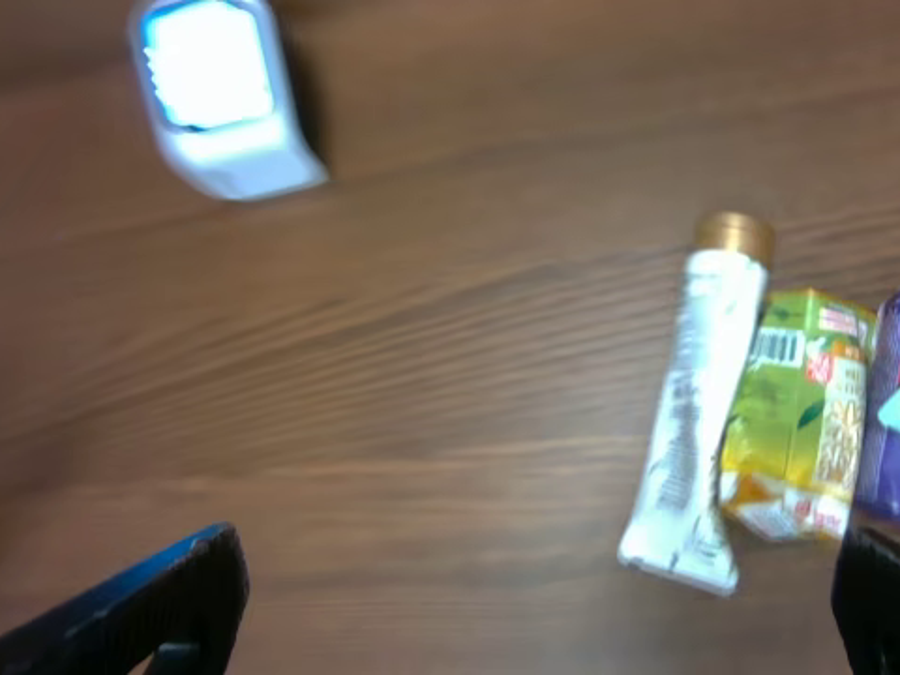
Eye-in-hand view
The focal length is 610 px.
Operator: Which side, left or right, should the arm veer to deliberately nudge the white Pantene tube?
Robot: right
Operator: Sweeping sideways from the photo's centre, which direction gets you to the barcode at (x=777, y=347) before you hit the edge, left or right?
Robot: right
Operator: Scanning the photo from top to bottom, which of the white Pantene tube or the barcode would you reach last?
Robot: the white Pantene tube
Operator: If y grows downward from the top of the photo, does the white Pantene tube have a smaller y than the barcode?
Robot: no
